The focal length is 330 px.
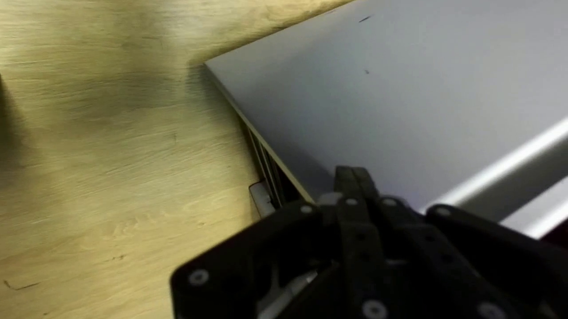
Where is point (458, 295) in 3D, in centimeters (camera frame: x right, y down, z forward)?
(4.1, 3.2, 7.8)

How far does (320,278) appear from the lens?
0.304 ft

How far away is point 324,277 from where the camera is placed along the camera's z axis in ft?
0.304

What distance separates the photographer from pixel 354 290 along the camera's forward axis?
7.7 cm

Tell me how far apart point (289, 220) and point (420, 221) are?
0.164ft

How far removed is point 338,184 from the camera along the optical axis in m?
0.153

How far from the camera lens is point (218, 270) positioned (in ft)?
0.290

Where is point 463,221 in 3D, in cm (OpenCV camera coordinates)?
(6.5, 2.2, 11.9)

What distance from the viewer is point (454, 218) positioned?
0.395 ft

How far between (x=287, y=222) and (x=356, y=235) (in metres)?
0.024

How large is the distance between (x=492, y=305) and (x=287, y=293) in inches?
2.50

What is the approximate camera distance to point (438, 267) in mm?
89

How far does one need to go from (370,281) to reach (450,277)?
23mm

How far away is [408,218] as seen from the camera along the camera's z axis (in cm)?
12.2

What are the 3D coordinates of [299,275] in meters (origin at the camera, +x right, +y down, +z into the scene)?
(0.005, 0.043, 0.122)

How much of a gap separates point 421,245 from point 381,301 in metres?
0.033

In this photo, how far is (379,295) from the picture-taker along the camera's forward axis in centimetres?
7.5
